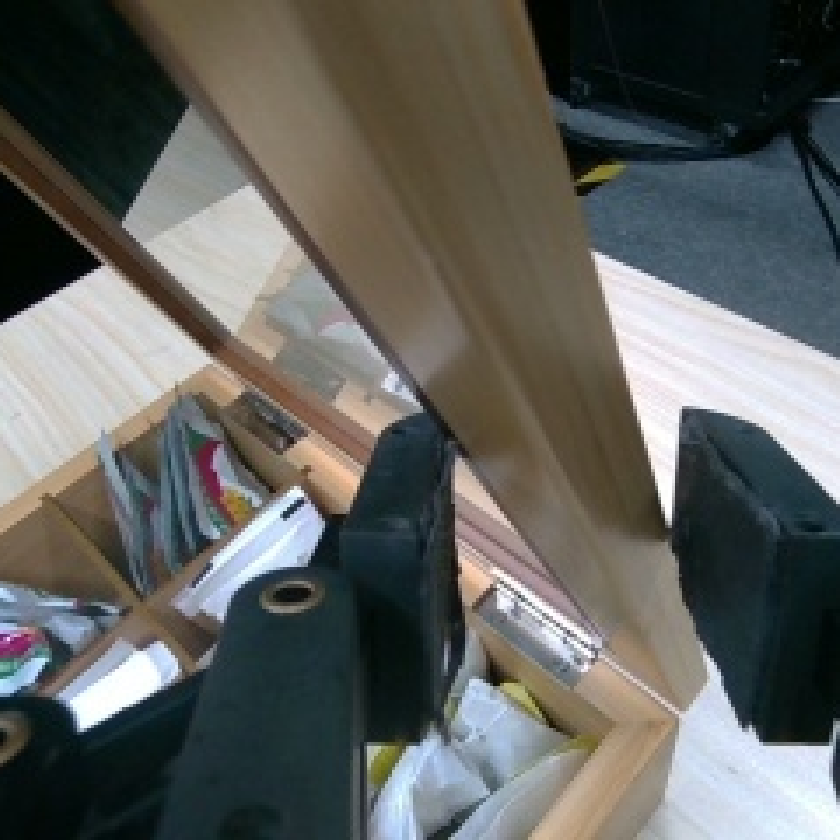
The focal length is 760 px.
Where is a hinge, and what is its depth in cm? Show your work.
Position in the image: (533, 631)
Opposite edges: (488, 595), (586, 668)
Size in the image = √((586 − 488)² + (668 − 595)²) = 122 px
Actual size ≈ 3.6 cm
Depth = focal length × actual size ÷ size in the image = 760 × 3.6 ÷ 122 = 22.4 cm
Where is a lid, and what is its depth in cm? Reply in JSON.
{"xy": [372, 106], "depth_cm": 5.1}
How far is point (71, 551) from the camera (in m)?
0.288
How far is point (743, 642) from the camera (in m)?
0.080
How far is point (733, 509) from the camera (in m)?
0.083
